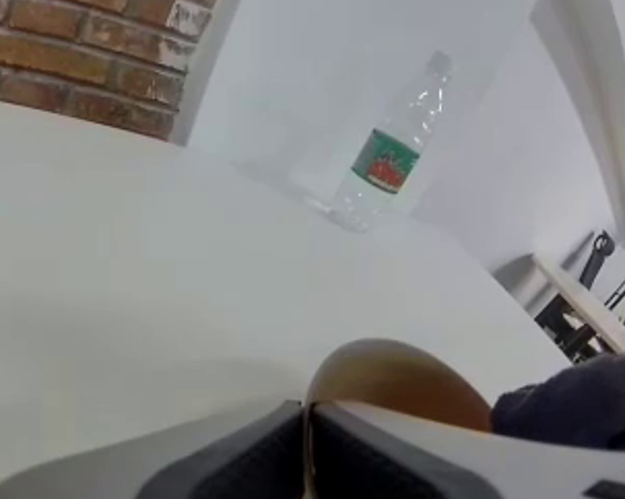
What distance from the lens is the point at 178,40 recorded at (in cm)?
39.7

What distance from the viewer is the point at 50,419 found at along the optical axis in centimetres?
8.4

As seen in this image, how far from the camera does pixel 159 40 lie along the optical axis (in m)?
0.386

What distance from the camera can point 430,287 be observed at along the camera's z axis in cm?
35.0

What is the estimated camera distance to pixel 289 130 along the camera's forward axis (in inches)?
14.81

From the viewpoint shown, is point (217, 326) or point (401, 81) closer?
point (217, 326)

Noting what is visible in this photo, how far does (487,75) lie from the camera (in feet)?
1.420

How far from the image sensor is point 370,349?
14.5 centimetres

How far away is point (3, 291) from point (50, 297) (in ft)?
0.078

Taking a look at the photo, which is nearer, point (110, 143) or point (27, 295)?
point (27, 295)

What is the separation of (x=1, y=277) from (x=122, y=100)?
42.4 centimetres

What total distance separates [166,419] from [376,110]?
0.417m

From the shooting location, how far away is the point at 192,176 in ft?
0.955

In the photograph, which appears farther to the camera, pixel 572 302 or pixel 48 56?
pixel 572 302

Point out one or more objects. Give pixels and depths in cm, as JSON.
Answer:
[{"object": "white table", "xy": [27, 267], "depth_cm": 12.4}, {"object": "bowl", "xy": [409, 372], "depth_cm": 15.5}]

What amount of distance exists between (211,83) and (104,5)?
0.813ft

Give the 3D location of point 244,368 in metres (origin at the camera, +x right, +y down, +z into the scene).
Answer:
(-0.035, 0.062, 0.153)

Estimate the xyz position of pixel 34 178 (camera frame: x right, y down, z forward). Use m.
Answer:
(-0.198, -0.052, 0.171)
